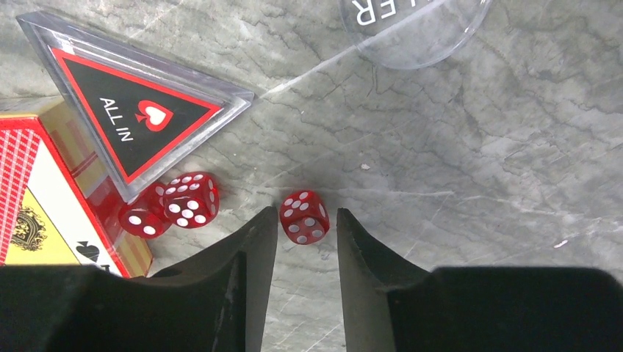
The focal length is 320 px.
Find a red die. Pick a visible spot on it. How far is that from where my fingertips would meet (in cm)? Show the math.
Where the fingertips would meet: at (304, 214), depth: about 14.9 cm
Red die: at (303, 216), depth: about 13.8 cm
Forward = object depth - fingertip depth = 13.8 - 14.9 = -1.1 cm
Right of the fingertips: about 0.0 cm
Down from the fingertips: about 0.0 cm
Total distance = sqrt(forward^2 + right^2 + down^2) = sqrt((-1.1)^2 + 0.0^2 + 0.0^2) = 1.1 cm
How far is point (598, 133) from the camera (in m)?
0.138
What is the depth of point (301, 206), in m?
0.141
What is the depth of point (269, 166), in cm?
13.9
